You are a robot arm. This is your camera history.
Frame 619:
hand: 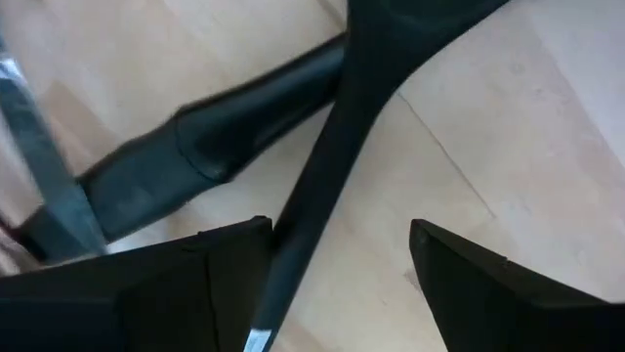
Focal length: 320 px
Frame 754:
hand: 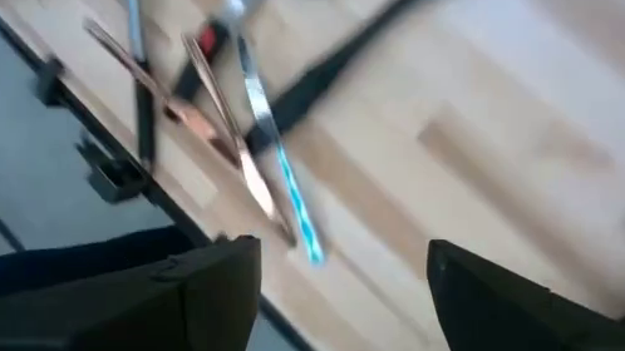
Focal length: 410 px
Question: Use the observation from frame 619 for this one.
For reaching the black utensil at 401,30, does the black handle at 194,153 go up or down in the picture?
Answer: up

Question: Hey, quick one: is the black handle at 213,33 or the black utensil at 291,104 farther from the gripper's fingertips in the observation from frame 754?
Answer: the black handle

